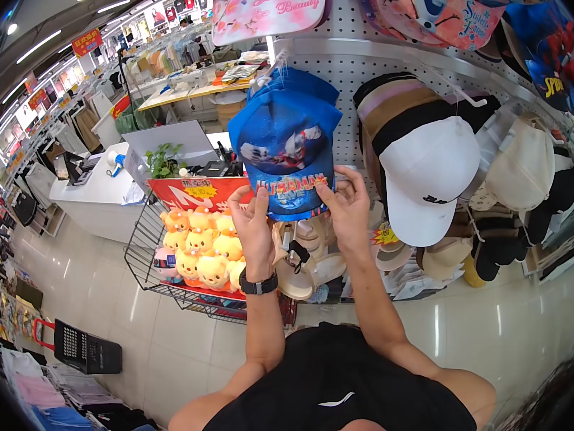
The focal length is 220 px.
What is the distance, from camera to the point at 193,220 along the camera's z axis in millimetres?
909

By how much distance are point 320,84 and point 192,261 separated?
30.21 inches

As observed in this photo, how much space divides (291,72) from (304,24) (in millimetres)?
222

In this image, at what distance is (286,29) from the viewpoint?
0.160 m

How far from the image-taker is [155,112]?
8.283ft

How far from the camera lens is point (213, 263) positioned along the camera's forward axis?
0.770 metres

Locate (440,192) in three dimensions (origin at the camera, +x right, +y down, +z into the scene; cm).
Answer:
(22.2, -2.9, 26.3)

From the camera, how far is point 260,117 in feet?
0.851

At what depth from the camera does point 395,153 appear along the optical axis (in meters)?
0.281

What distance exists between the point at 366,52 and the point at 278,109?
24.3 cm

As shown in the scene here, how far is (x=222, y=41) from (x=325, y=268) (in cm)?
53.0

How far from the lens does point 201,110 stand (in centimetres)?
252.2

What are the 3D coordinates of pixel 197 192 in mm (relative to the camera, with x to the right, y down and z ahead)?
(-357, -87, 825)

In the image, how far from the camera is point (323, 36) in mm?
328

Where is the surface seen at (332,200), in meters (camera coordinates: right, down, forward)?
(0.075, -0.024, 0.359)

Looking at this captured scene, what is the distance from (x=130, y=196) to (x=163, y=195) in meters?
0.441

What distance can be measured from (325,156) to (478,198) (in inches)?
14.30

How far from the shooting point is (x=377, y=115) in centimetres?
33.2
